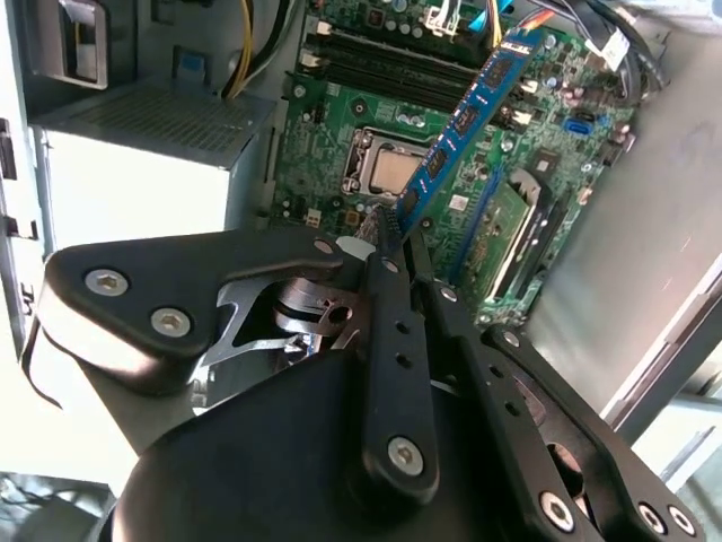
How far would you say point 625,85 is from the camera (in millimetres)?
265

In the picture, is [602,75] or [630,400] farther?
[602,75]

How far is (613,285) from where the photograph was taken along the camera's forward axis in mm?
314

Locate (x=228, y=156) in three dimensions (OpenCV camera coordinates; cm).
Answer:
(-6.1, -5.2, 20.7)

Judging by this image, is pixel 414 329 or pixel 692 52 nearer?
pixel 414 329

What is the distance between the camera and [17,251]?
20.1 centimetres

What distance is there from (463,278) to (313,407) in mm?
300

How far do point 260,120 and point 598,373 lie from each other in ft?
0.932

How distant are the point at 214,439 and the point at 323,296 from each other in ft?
0.191

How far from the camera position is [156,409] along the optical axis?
71mm

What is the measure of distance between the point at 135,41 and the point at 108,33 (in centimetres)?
15.8

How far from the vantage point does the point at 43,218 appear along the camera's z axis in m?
0.202

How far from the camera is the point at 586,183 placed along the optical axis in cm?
34.8

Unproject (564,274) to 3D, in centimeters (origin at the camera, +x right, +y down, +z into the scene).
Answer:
(17.1, 0.6, 37.2)

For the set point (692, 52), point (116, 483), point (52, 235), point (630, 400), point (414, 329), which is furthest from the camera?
point (692, 52)

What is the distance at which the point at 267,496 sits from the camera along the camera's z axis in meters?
0.059

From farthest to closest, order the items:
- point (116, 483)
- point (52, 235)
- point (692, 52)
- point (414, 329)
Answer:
point (692, 52)
point (52, 235)
point (414, 329)
point (116, 483)

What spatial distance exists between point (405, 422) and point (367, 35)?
280 millimetres

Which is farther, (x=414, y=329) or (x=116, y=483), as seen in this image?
(x=414, y=329)

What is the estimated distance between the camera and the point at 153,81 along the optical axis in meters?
0.294

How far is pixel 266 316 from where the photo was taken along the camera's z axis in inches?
4.50

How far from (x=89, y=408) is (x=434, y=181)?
0.123 metres

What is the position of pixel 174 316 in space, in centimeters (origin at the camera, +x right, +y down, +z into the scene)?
(-3.1, 0.8, 7.5)
